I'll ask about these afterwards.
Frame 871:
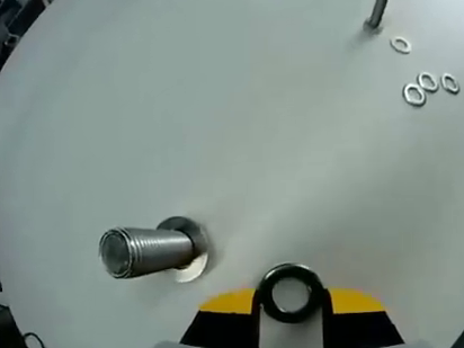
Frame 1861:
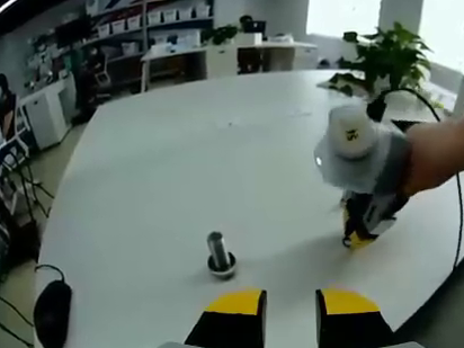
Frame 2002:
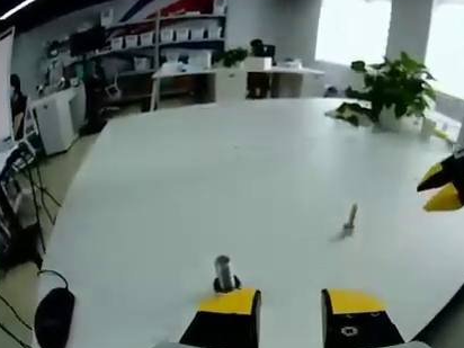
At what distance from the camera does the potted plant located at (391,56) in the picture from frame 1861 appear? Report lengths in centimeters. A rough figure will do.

69

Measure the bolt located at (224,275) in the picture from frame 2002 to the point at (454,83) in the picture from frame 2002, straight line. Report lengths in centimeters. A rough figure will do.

293

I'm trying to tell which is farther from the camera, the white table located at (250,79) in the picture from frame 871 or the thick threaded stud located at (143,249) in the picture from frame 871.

white table

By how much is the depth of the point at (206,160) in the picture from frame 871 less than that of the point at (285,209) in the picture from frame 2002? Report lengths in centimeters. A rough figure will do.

29

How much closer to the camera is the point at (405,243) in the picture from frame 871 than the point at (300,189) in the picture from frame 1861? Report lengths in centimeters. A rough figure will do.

30

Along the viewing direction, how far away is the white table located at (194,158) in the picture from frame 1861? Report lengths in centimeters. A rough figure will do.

52

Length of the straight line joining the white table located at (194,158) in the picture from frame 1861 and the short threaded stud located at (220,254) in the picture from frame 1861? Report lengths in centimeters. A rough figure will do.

29

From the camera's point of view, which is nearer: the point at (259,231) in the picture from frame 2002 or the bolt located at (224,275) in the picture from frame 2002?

bolt located at (224,275) in the picture from frame 2002

